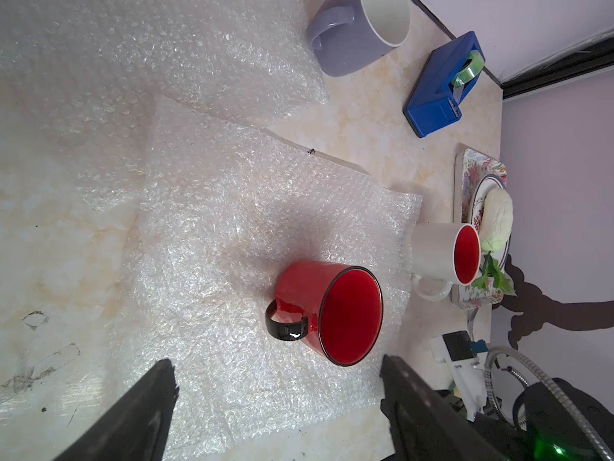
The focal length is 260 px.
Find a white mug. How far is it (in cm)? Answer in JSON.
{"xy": [444, 243], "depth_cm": 37.2}
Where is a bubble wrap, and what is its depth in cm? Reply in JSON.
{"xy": [247, 206], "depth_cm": 28.3}
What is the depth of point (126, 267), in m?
0.225
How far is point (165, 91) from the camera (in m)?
0.238
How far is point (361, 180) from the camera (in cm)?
37.6
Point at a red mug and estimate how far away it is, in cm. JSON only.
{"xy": [316, 316], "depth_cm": 23.5}
